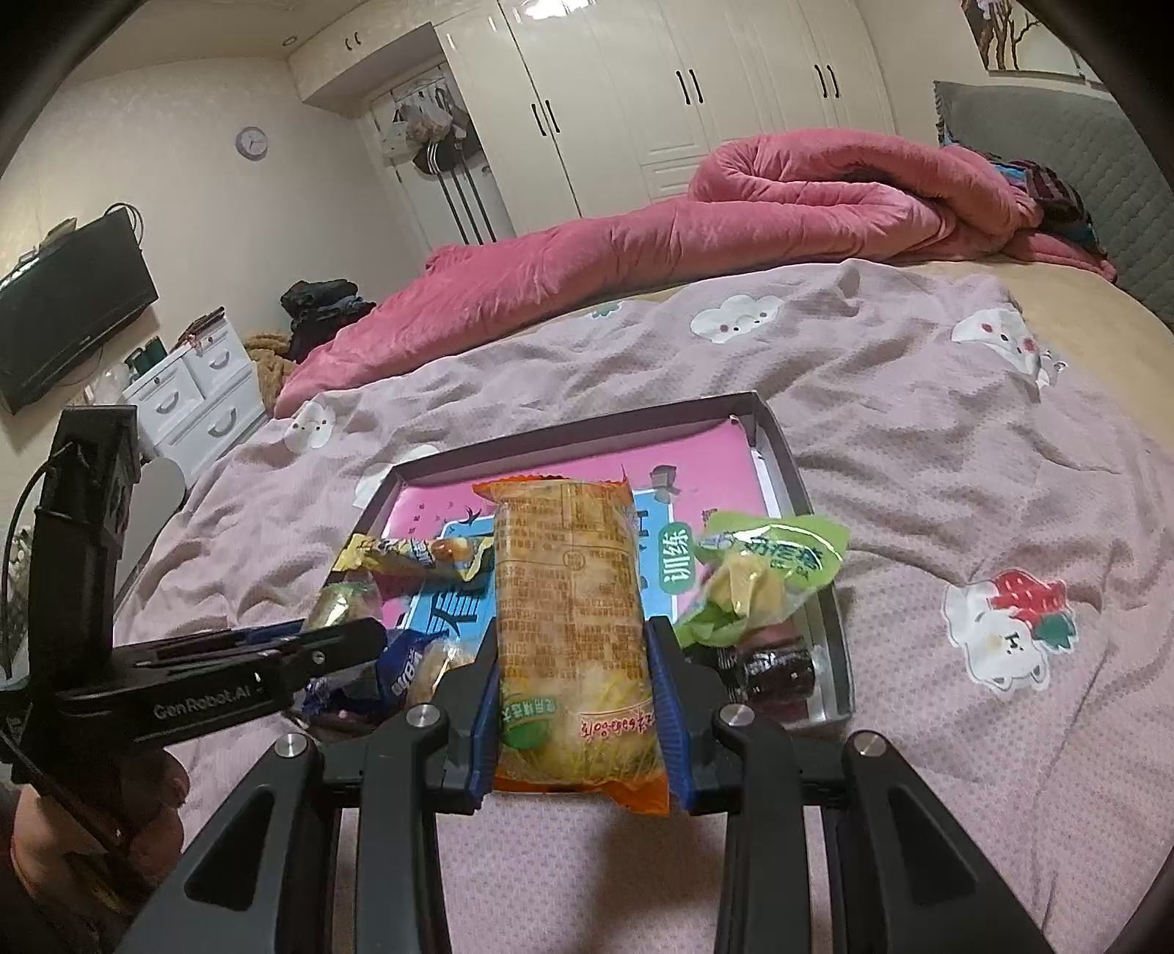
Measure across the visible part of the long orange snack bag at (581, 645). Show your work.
Physical span ≈ 3.5 cm
Edges: (498, 652), (645, 641)
Span in pixels = √((645 - 498)² + (652 - 641)²) = 147 px
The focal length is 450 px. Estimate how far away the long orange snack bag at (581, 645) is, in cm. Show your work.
Distance from the camera = focal length × physical span / span in pixels = 450 × 3.5 / 147 = 10.7 cm
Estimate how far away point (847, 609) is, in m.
0.187
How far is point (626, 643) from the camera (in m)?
0.102
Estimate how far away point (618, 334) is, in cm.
45.1
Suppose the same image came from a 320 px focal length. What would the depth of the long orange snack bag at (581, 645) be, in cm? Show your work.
Distance from the camera = focal length × physical span / span in pixels = 320 × 3.5 / 147 = 7.6 cm
